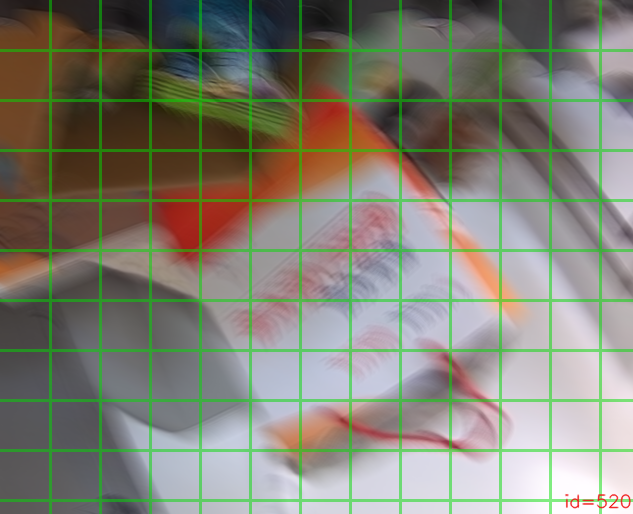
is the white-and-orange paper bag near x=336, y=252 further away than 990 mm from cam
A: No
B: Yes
A

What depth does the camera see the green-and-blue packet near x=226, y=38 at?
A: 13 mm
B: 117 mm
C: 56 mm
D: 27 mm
B

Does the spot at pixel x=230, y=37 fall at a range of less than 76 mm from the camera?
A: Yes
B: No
B

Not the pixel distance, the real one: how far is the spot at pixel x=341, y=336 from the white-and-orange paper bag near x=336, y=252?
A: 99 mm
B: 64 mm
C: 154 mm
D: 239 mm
B

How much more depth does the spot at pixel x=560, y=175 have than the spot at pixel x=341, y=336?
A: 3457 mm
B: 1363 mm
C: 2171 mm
C

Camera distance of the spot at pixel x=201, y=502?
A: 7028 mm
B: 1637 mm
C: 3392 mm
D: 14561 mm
B

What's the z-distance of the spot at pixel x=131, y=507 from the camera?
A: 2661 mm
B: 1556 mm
B

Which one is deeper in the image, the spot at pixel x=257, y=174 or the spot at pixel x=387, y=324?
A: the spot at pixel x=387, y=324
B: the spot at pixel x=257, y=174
A

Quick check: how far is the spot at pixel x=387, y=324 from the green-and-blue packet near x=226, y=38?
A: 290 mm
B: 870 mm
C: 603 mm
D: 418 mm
A

